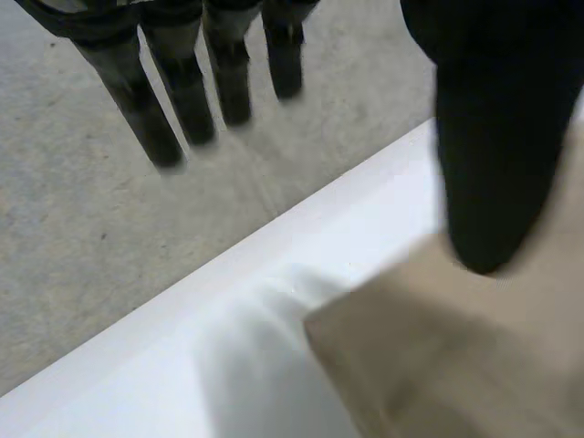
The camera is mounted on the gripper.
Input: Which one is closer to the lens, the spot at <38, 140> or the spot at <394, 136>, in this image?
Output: spot at <38, 140>
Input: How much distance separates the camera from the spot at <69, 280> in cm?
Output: 42.7
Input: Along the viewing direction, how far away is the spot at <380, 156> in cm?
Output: 56.2
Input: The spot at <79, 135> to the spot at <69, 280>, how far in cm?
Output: 17.5
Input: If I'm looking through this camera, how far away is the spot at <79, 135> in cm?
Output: 42.6
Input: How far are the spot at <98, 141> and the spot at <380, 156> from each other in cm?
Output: 39.6
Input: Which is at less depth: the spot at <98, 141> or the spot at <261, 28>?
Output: spot at <98, 141>
